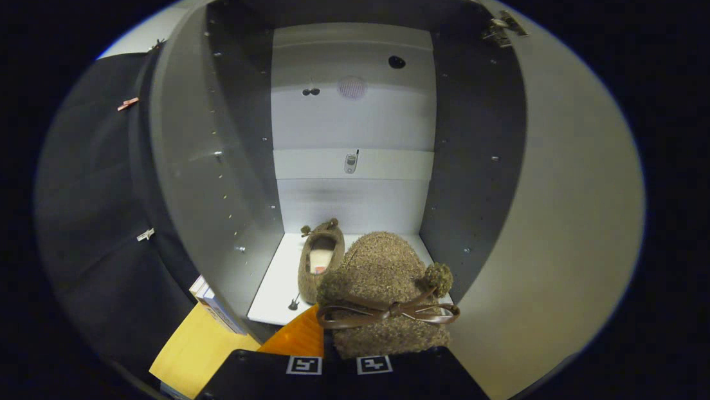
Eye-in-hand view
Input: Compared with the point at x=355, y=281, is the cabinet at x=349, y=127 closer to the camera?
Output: nope
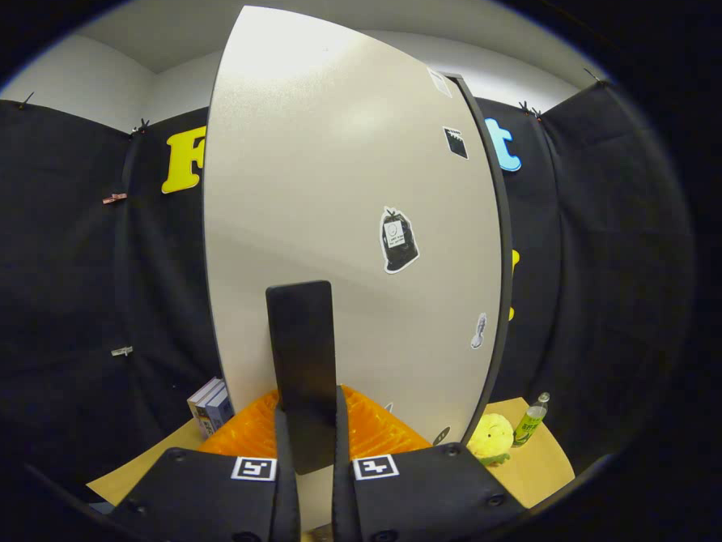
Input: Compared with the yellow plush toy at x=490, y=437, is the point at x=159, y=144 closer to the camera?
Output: nope
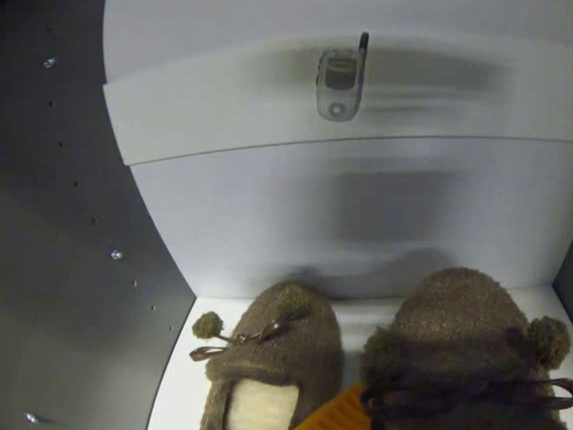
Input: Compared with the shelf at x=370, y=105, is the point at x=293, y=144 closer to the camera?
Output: nope
